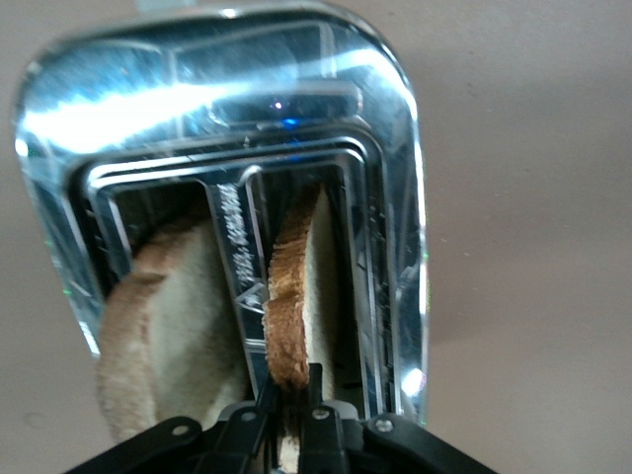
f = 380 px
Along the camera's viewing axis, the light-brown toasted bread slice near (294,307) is 13.2 cm out.
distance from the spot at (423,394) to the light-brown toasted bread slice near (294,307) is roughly 10.0 cm
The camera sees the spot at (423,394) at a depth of 19.1 cm.
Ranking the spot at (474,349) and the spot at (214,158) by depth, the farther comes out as the spot at (474,349).
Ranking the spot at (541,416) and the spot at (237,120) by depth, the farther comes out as the spot at (541,416).
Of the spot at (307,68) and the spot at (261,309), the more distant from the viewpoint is the spot at (261,309).
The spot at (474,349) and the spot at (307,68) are 36.3 cm apart.
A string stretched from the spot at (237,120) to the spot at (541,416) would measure 48.6 cm.
